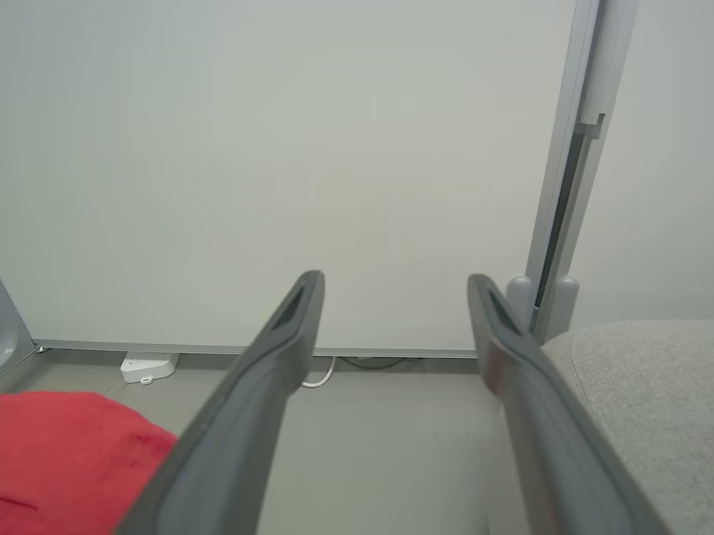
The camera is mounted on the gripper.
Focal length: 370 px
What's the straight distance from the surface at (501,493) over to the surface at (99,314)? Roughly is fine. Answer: 75 centimeters
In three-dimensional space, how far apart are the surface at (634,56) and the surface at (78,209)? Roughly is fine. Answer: 85 centimeters
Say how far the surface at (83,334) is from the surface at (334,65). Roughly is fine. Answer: 70 centimeters
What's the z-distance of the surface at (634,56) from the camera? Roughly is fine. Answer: 42 centimeters
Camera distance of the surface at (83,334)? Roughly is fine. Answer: 76 centimeters
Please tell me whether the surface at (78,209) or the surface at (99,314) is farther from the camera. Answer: the surface at (99,314)
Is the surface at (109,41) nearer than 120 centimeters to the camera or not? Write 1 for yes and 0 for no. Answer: 1
